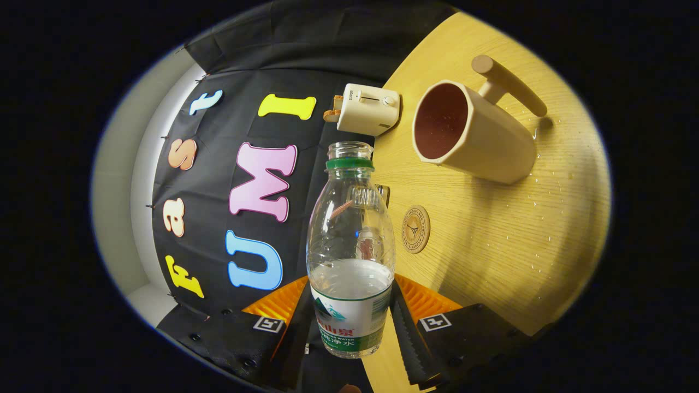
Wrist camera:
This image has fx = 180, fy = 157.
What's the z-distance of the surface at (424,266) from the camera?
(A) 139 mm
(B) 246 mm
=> (B)
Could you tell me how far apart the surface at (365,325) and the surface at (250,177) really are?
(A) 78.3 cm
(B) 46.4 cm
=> (A)
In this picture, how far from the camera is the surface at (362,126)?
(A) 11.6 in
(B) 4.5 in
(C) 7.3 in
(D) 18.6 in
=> (D)
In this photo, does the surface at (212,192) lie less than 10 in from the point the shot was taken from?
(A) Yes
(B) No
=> (B)
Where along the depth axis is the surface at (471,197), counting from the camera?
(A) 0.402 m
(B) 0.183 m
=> (B)
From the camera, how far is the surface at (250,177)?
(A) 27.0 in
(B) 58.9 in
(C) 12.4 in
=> (A)
